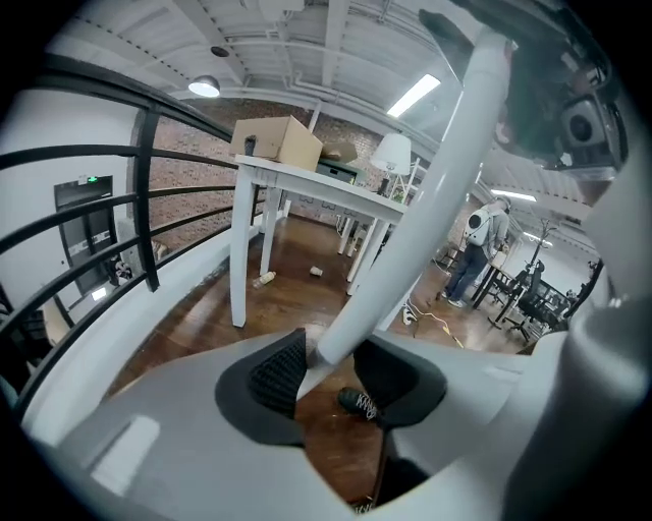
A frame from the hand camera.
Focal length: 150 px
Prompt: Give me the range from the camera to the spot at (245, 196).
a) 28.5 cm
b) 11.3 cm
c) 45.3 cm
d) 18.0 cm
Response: c

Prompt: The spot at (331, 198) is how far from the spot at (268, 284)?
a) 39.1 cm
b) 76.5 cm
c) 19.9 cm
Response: b

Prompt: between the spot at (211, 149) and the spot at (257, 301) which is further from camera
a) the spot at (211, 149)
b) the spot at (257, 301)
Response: a

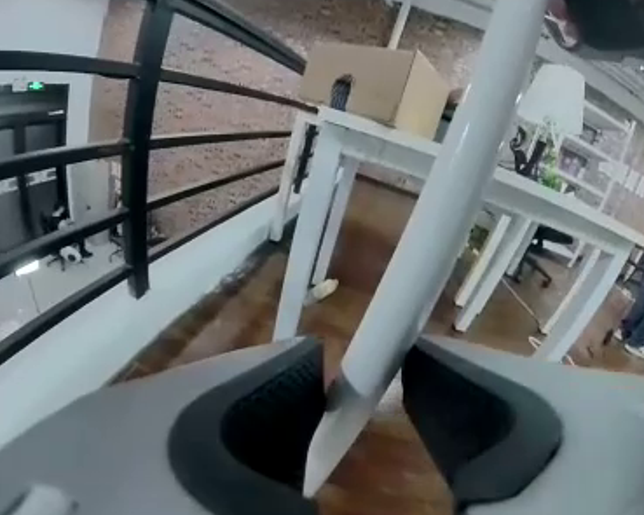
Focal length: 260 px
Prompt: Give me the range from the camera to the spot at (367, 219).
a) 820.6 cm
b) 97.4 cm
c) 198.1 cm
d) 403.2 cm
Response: c

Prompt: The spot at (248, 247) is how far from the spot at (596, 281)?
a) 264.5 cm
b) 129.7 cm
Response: b

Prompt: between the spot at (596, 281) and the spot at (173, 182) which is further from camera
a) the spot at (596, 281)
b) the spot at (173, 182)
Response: b

